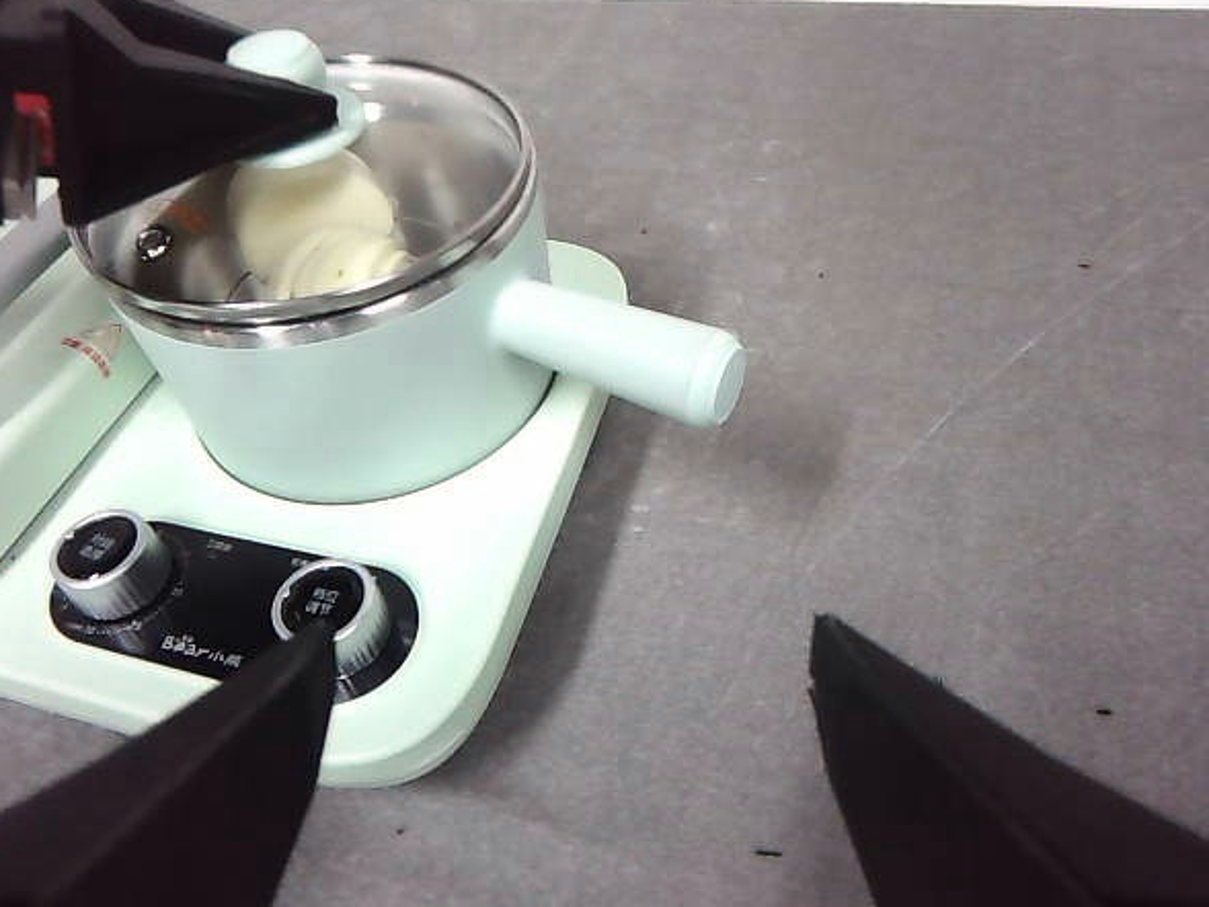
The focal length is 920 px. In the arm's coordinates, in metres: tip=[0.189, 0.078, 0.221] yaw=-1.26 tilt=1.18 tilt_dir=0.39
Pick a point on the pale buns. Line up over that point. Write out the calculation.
Pale buns: at (319, 224)
Where the gripper would land: below the picture
Gap right in the picture: about -0.107 m
Gap up in the picture: about 0.232 m
Picture right, in the arm's axes = (cos(yaw), sin(yaw)) = (cos(-1.26), sin(-1.26)) = (0.306, -0.952)
Picture up, in the arm's axes = (-sin(yaw), cos(yaw)) = (0.952, 0.306)
Move = gap right * picture right + gap up * picture up = -0.107 * (0.306, -0.952) + 0.232 * (0.952, 0.306) = (0.188, 0.173) m
New position = tip + move = (0.189, 0.078) + (0.188, 0.173) = (0.377, 0.251) m
Length of the move = sqrt(0.188^2 + 0.173^2) = 0.255 m
Already lined up (within 0.02 m)? 0.255 >= 0.02, so no
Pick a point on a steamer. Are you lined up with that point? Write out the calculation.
Steamer: at (347, 399)
Where the gripper would land: below the picture
Gap right in the picture: about -0.089 m
Gap up in the picture: about 0.155 m
Picture right, in the arm's axes = (cos(yaw), sin(yaw)) = (cos(-1.26), sin(-1.26)) = (0.306, -0.952)
Picture up, in the arm's axes = (-sin(yaw), cos(yaw)) = (0.952, 0.306)
Move = gap right * picture right + gap up * picture up = -0.089 * (0.306, -0.952) + 0.155 * (0.952, 0.306) = (0.120, 0.132) m
New position = tip + move = (0.189, 0.078) + (0.120, 0.132) = (0.309, 0.210) m
Length of the move = sqrt(0.120^2 + 0.132^2) = 0.178 m
Lined up (within 0.02 m)? 0.178 >= 0.02, so no
